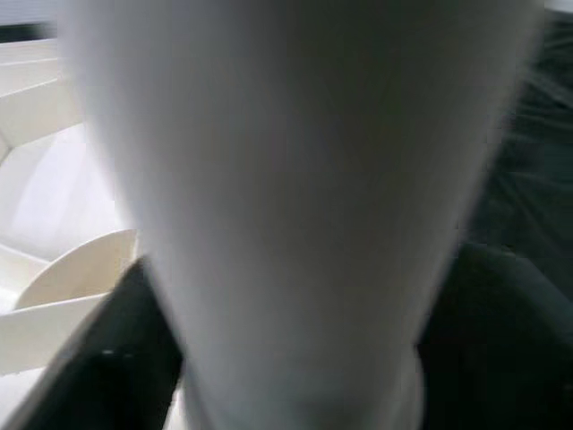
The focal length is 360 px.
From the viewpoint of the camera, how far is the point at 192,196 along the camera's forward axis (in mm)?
50

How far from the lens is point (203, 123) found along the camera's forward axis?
0.146ft

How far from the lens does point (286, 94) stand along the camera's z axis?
0.041 metres

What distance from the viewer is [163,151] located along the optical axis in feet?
0.159

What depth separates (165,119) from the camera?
0.151ft

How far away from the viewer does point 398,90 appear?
4.1 cm

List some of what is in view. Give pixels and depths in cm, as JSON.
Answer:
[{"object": "leg", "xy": [295, 198], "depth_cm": 4.7}]

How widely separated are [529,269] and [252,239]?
0.050m

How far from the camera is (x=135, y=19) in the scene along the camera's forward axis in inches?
1.64

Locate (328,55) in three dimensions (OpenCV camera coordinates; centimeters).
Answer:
(0.4, -1.7, 3.9)

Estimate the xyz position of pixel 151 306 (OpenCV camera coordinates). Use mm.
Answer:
(-23, 17, 63)

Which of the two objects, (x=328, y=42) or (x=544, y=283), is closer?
(x=328, y=42)

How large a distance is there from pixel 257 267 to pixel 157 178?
0.019 meters

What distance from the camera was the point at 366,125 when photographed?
0.138 ft

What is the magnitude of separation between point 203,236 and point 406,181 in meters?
0.029

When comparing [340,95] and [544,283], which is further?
[544,283]
